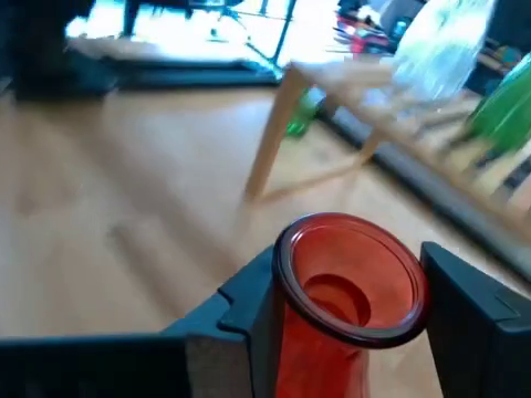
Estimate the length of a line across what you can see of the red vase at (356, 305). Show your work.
True size ≈ 3.6 cm
Edges: (282, 305), (426, 305)
Size in pixels = 426 − 282 = 144 px
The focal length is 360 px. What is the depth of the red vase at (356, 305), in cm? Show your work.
Depth = focal length × true size ÷ size in pixels = 360 × 3.6 ÷ 144 = 9.0 cm
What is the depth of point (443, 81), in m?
0.353
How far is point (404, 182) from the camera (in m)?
0.576
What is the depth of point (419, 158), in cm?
26.8
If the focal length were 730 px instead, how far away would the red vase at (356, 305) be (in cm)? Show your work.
Depth = focal length × true size ÷ size in pixels = 730 × 3.6 ÷ 144 = 18.2 cm
